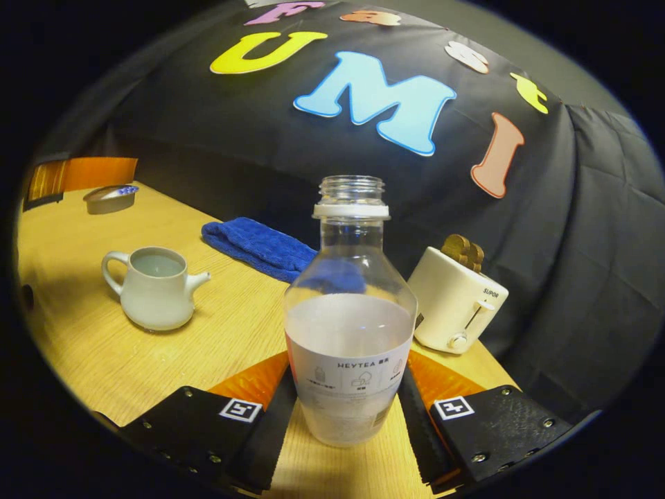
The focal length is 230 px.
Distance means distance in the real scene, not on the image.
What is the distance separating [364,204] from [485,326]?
354 millimetres

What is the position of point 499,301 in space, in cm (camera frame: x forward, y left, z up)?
(26.4, -25.9, -9.0)

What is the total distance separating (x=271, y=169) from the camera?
0.447m

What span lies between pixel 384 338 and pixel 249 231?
0.430 m

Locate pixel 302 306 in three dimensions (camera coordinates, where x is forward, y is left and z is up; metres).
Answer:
(0.082, 0.012, -0.025)

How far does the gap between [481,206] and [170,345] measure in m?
0.672

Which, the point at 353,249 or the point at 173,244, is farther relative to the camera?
the point at 173,244

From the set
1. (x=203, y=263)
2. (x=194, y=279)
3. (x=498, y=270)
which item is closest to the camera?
(x=194, y=279)

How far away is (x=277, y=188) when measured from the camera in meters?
0.461

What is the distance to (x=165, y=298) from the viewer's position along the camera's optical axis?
0.146 meters

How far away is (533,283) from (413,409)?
29.15 inches

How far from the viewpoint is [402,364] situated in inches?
3.31

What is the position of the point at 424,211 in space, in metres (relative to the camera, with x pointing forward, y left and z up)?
(0.472, -0.211, 0.102)

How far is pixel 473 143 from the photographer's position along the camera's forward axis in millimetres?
428

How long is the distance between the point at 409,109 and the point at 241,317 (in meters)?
0.580

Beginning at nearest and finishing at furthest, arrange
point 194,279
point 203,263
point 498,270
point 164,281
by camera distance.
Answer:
point 164,281, point 194,279, point 203,263, point 498,270

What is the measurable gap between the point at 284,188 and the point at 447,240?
1.196 ft

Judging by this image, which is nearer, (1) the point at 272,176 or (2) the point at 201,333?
(2) the point at 201,333

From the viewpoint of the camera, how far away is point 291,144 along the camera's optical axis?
42.8cm

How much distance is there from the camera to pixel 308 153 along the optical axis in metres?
0.434

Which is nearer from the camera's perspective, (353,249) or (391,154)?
(353,249)

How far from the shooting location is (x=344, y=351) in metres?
0.072

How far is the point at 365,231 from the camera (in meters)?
0.086
